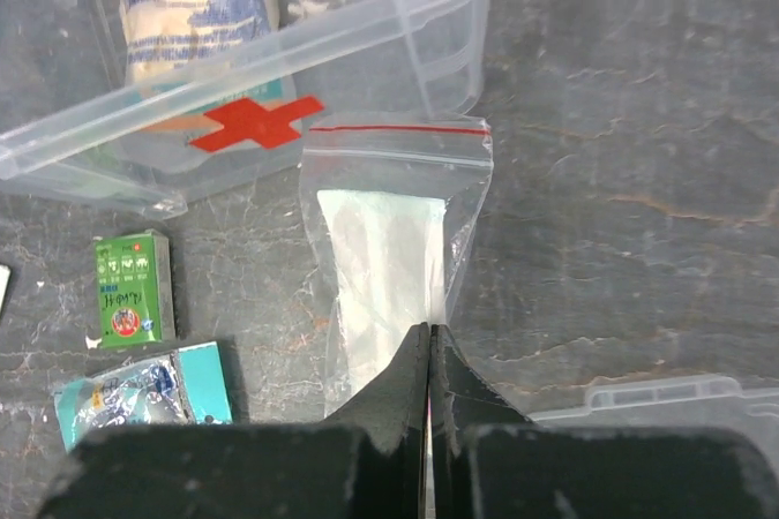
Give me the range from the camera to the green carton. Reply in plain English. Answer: Estimated at 259 mm.
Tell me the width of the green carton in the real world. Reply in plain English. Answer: About 35 mm.
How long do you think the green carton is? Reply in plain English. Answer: around 57 mm
